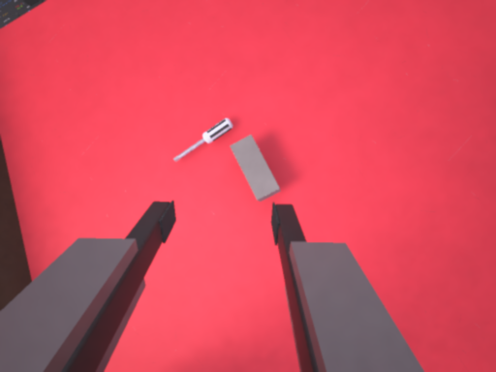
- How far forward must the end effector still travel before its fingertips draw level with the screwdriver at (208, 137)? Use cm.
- About 27.3 cm.
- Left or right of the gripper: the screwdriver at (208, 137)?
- Left for the screwdriver at (208, 137).
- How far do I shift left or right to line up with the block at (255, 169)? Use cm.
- 2.5 cm right.
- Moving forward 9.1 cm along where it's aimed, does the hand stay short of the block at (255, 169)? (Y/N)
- Y
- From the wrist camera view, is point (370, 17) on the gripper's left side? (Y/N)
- N
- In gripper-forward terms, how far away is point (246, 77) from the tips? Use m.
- 0.338 m more.
